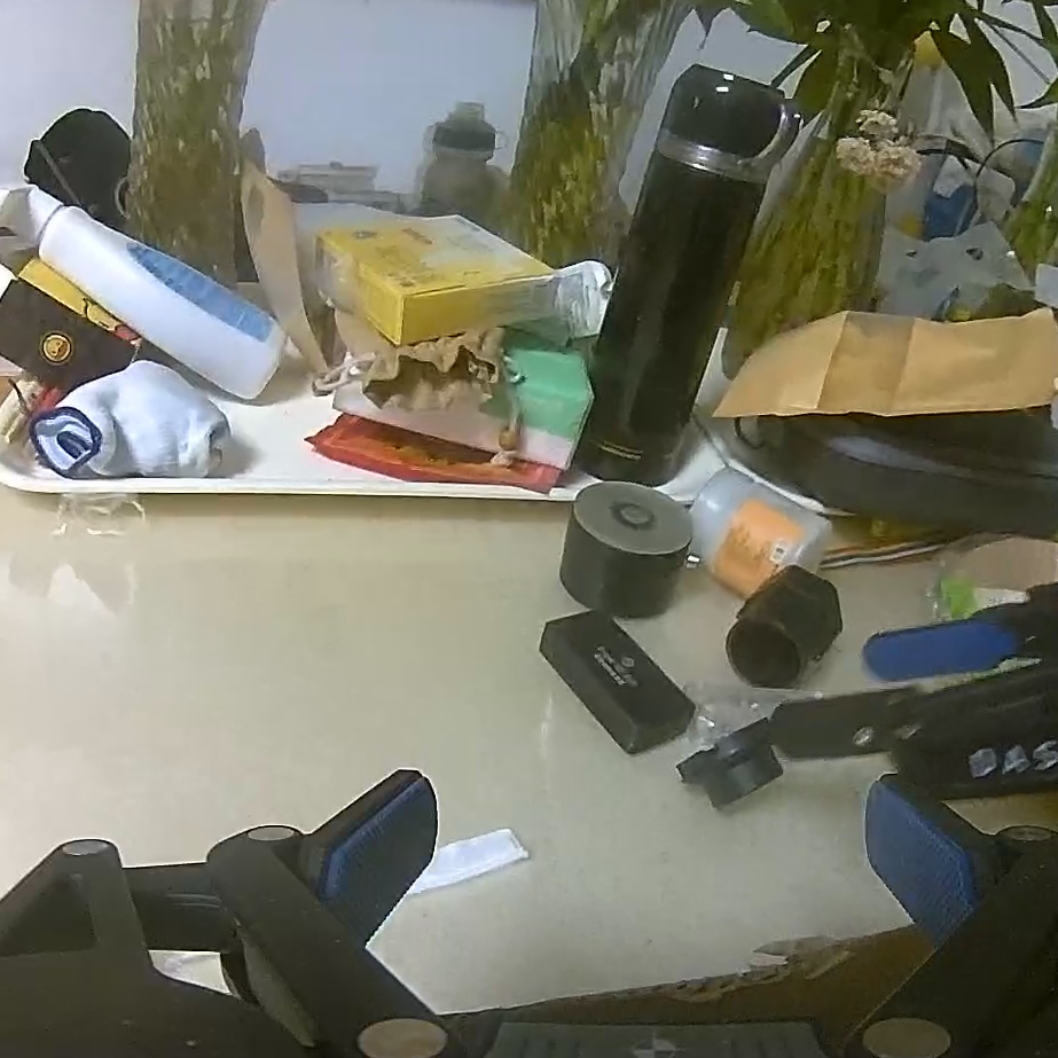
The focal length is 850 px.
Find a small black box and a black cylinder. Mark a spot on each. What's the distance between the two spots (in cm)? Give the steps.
Small black box: pixel (586, 649), depth ≈ 35.1 cm
Black cylinder: pixel (726, 132), depth ≈ 37.9 cm
Offset in the image plane ≈ 26.0 cm
Depth offset = 37.9 − 35.1 = 2.8 cm
Straight-line distance = √(offset in the image plane² + depth offset²) = √(26.0² + 2.8²) = 26.2 cm
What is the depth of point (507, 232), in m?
0.526
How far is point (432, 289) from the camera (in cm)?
39.5
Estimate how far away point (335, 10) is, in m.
0.794
